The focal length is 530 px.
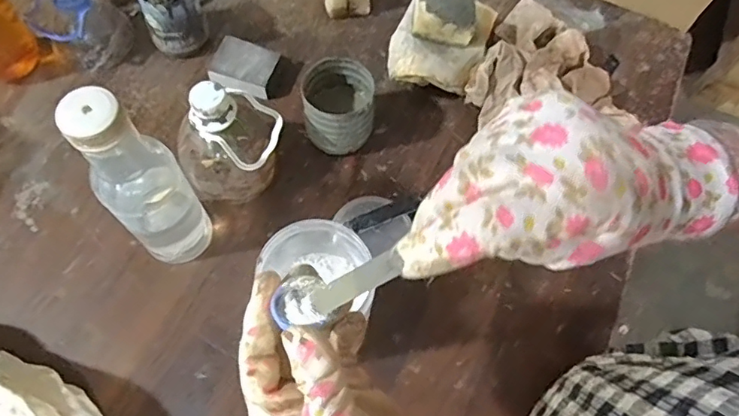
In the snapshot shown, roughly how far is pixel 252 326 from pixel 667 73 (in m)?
0.580

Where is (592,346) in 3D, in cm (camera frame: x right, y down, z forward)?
(20.5, 12.8, 48.7)

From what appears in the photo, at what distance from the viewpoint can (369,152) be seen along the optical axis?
22.39 inches

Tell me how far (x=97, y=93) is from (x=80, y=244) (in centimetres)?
22.9

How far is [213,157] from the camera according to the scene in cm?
47.5

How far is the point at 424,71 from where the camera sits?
1.780ft

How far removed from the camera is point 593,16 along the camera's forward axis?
0.659 meters

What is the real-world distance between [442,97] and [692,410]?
16.18 inches

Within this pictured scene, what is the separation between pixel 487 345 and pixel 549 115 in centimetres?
31.3

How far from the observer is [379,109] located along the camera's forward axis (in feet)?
1.933

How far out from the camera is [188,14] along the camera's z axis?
54.9 centimetres

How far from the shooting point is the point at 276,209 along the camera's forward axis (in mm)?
533

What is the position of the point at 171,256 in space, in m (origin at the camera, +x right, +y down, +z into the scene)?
(-0.193, 0.048, 0.505)

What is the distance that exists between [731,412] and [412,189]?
0.344 metres

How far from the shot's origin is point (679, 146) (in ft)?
0.837

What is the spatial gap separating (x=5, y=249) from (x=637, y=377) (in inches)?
21.49

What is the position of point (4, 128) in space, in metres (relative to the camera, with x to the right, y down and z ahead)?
(-0.384, -0.083, 0.547)

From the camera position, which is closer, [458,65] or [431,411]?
[431,411]

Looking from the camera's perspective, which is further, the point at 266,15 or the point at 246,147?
the point at 266,15

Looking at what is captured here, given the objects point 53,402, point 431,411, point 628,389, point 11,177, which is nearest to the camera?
point 628,389

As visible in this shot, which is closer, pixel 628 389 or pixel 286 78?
pixel 628 389

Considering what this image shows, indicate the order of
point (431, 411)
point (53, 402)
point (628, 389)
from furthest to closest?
point (431, 411)
point (53, 402)
point (628, 389)

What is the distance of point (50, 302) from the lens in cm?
47.7
